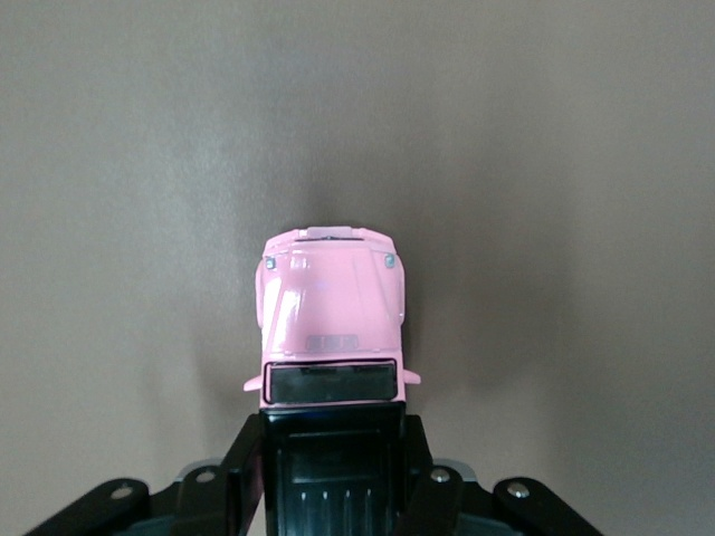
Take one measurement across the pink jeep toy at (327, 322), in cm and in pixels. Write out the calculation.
Physical size ≈ 5.8 cm
Edge pixels: (323, 226), (332, 404)
Size in pixels = √((332 − 323)² + (404 − 226)²) = 178 px
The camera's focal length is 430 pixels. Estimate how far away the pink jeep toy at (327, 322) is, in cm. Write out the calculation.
Depth = focal length × physical size / size in pixels = 430 × 5.8 / 178 = 14.0 cm
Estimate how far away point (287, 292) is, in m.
0.137
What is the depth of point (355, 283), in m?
0.139
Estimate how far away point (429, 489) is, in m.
0.106
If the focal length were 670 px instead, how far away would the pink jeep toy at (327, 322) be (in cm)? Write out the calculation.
Depth = focal length × physical size / size in pixels = 670 × 5.8 / 178 = 21.8 cm
